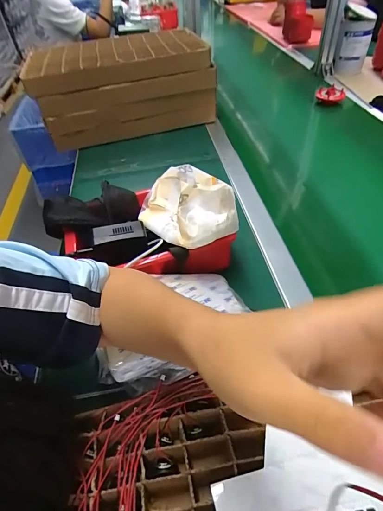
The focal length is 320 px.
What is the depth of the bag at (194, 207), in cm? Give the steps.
Opposite edges: (138, 216), (238, 215)
Actual span ≈ 14.8 cm
Span in the image = √((238 − 138)² + (216 − 215)²) = 100 px
Distance = focal length × actual span / span in the image = 320 × 14.8 / 100 = 47.4 cm
